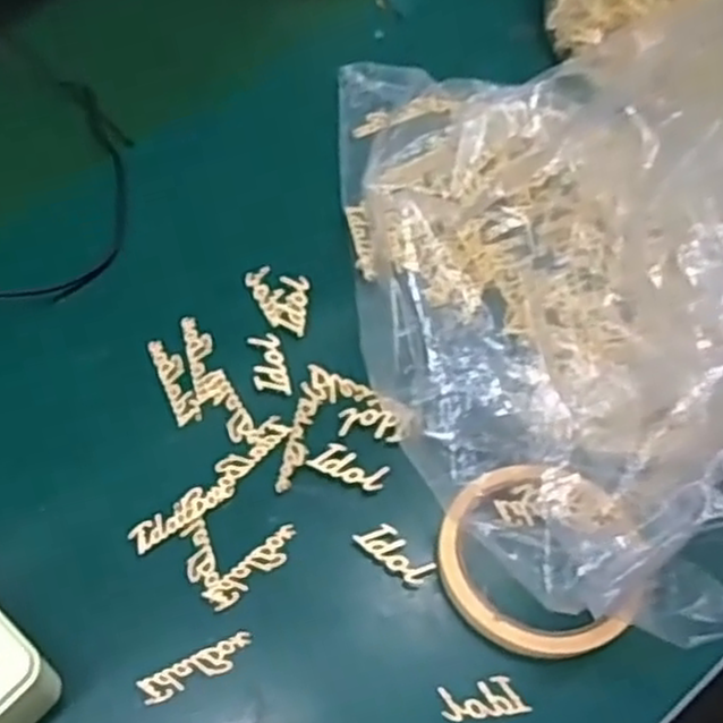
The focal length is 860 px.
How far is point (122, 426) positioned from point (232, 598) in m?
0.114

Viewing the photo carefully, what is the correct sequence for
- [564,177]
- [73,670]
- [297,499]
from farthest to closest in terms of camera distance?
[564,177] > [297,499] > [73,670]

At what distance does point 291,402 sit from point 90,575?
0.138 metres

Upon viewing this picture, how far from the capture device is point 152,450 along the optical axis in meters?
0.438

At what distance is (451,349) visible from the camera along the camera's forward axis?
41.5 centimetres

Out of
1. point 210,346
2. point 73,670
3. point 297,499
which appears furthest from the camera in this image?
point 210,346

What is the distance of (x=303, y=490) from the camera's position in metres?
0.431

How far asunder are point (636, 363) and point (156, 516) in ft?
0.839

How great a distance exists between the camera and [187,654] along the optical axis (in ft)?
1.249

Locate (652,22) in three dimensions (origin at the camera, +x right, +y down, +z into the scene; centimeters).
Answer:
(16.8, -19.7, 57.3)

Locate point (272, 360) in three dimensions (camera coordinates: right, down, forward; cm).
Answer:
(-5.0, 0.2, 46.9)

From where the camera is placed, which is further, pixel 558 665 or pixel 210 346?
pixel 210 346

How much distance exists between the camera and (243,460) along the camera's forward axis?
0.435m

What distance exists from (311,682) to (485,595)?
0.093 metres

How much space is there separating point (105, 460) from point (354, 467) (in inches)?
5.11

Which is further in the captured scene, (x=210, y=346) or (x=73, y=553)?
(x=210, y=346)

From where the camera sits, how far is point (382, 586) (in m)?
0.407

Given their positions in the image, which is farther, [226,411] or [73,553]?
[226,411]

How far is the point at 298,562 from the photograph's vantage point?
1.346 feet

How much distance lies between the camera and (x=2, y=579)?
39.1 cm

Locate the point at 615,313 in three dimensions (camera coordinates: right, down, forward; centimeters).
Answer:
(13.2, -2.2, 48.8)

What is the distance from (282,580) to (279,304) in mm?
162

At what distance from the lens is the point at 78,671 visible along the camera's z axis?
374 mm
